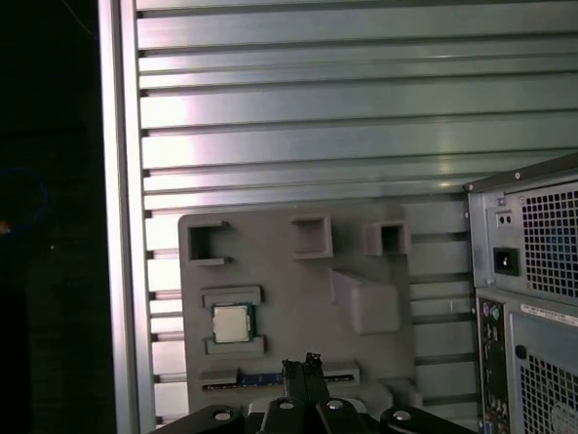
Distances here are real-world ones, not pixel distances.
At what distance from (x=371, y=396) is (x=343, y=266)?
0.401ft

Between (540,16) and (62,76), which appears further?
(62,76)

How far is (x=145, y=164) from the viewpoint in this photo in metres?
0.38

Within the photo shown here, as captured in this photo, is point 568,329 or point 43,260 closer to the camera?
point 568,329

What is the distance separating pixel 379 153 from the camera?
1.264 ft

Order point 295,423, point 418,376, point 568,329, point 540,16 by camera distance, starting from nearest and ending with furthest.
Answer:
1. point 295,423
2. point 568,329
3. point 418,376
4. point 540,16

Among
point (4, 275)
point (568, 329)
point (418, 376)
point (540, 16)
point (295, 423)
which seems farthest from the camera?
point (4, 275)

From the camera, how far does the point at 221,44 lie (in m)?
0.38

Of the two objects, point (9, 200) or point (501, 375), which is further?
point (9, 200)

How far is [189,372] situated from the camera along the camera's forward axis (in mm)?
358

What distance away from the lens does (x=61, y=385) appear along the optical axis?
1.16 m

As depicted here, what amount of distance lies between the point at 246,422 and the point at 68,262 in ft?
4.21

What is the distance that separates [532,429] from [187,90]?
0.42 m

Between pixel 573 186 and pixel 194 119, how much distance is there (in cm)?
31.8

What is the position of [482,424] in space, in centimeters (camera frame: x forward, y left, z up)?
(36.7, -18.7, -20.0)

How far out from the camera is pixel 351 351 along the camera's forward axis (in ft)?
1.20

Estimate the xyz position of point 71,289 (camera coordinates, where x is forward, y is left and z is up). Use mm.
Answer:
(1184, 684, -227)

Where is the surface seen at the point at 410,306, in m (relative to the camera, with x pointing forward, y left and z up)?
(0.377, -0.119, -0.088)

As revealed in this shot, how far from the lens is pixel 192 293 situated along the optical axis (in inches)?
14.28

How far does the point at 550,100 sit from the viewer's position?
0.40m

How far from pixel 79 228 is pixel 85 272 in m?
0.14

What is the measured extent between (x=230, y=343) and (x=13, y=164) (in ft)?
3.99

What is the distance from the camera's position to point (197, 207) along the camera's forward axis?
0.38m
